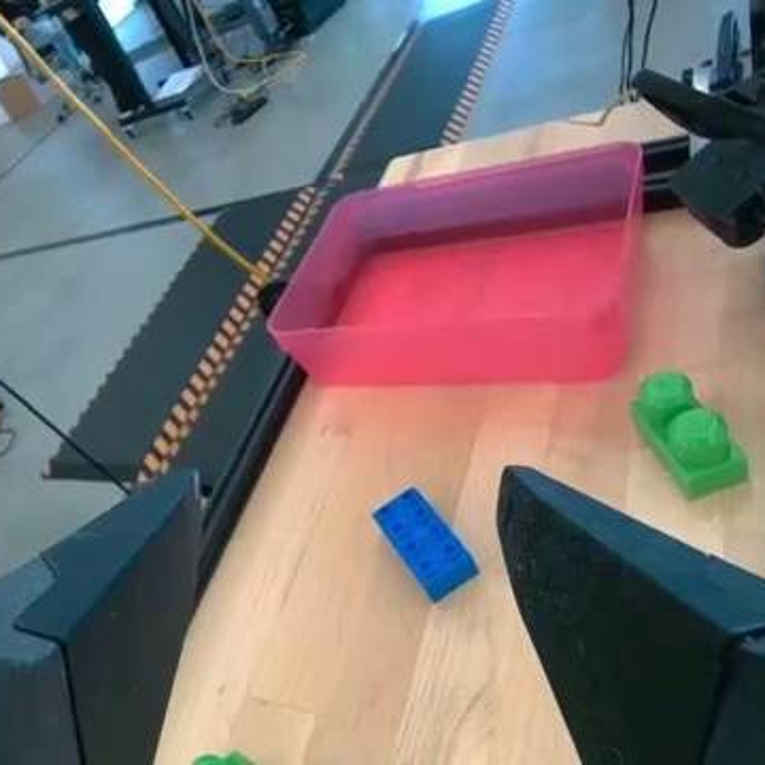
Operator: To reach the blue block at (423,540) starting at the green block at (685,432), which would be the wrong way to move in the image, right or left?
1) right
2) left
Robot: 1
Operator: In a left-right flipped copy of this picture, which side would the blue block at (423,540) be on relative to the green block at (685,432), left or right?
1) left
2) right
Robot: 2
